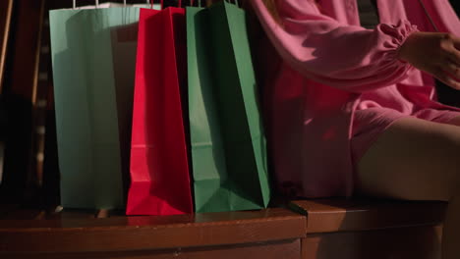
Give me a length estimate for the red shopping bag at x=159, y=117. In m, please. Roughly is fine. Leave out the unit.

0.32

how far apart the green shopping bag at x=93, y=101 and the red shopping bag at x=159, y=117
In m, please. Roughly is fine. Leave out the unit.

0.11

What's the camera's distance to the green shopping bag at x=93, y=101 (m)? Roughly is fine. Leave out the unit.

1.08

